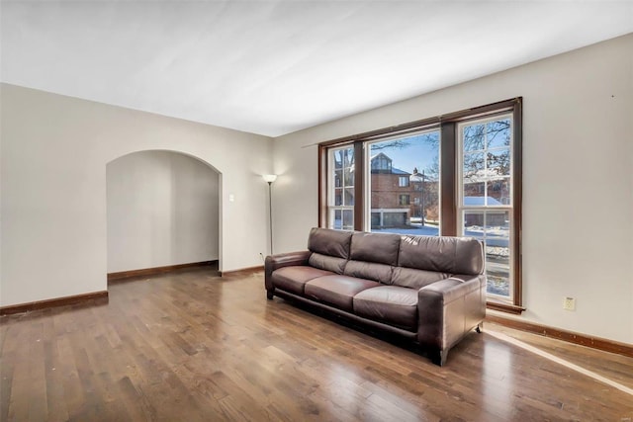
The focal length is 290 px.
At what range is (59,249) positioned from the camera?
12.5ft

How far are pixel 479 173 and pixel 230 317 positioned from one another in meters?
3.32

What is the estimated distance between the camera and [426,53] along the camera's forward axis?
109 inches

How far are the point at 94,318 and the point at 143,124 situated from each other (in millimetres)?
2827

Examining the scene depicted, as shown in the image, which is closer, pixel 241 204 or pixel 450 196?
pixel 450 196

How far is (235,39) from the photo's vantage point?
2.58 m

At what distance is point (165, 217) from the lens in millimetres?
5809

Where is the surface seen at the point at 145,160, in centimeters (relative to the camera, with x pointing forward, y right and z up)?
(557, -323, 95)

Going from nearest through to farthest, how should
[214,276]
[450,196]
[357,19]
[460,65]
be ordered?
[357,19] → [460,65] → [450,196] → [214,276]

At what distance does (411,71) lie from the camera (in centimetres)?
315

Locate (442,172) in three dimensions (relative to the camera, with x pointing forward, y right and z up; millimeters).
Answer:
(3650, 1564, 478)

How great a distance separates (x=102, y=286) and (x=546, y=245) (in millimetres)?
5439

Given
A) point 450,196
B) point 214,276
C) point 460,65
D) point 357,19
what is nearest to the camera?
point 357,19

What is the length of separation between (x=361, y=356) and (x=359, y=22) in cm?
274

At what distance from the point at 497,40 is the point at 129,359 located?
415 centimetres

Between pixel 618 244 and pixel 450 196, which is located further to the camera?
pixel 450 196

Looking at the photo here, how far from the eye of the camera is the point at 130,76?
3322 mm

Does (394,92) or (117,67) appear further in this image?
(394,92)

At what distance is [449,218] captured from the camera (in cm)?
359

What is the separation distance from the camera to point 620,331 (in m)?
2.50

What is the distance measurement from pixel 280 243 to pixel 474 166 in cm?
381

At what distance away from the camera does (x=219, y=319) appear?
10.9ft

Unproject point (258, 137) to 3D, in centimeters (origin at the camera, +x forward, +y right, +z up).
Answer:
(598, -118, 149)
